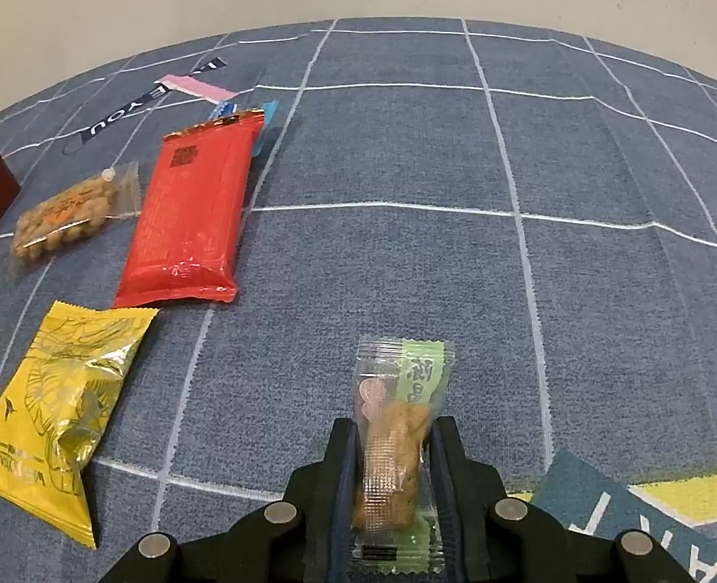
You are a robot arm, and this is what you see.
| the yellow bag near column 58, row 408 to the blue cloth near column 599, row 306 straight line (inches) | 8.1 |
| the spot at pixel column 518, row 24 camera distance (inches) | 13.3 |
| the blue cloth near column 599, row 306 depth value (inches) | 5.7 |
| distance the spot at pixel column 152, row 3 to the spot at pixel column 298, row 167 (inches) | 14.5 |
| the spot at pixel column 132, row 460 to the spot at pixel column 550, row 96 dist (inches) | 12.2 |
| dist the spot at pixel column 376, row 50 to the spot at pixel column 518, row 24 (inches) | 6.6 |
